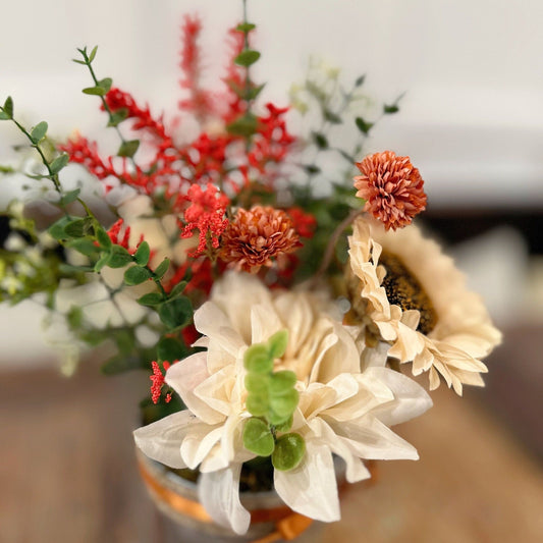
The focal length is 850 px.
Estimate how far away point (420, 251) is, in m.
0.519
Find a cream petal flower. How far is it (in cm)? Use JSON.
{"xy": [317, 415], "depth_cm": 44.9}
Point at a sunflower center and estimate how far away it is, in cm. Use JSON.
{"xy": [408, 291], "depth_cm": 50.9}
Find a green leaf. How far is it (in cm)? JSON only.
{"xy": [288, 451], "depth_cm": 43.5}
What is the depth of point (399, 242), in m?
0.519
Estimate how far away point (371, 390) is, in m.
0.438
